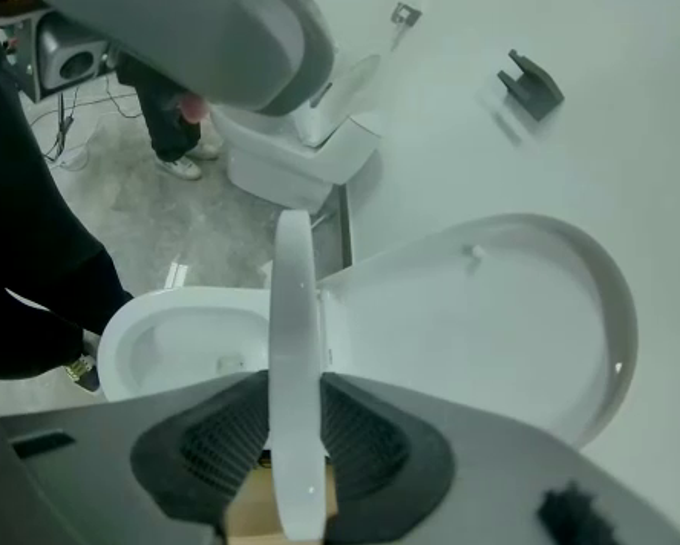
### How far into the scene is pixel (443, 112), counting from the camera (centimetres)? No need to be exact.
around 72 cm

### I'm trying to tell which is farther from the camera, the bowl at (173, 334) or pixel (326, 219).
pixel (326, 219)

### How far off is pixel (126, 155) from whoever took this picture (centimetres)? No need to be exact.
around 75 cm

### what depth is pixel (337, 153) at
Answer in centimetres. No need to be exact.
around 86 cm

### How far is the bowl at (173, 334) from pixel (409, 224) (centimetres)? No need to be exact.
around 83 cm

### Looking at this photo, what's the depth of pixel (409, 224) (centimetres)? No need to be exact.
around 84 cm

### How far away does pixel (170, 184) sit from the point where this was shot (centimetres)? No need to be exact.
around 84 cm

### Kindly provide the distance between pixel (126, 155) and pixel (337, 153). Answer in centimetres. No need to be exact.
around 105 cm

